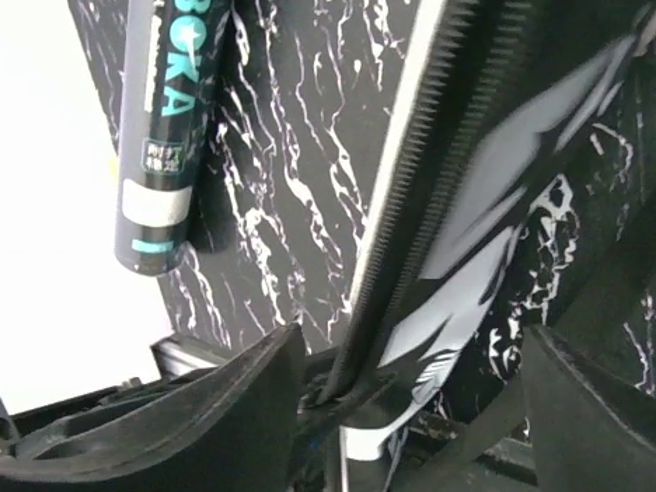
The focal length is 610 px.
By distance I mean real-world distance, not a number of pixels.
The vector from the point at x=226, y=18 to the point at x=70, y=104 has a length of 0.33m.
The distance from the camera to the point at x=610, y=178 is 0.29m.
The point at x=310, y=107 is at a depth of 0.44m.
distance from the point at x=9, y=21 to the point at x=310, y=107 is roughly 0.42m
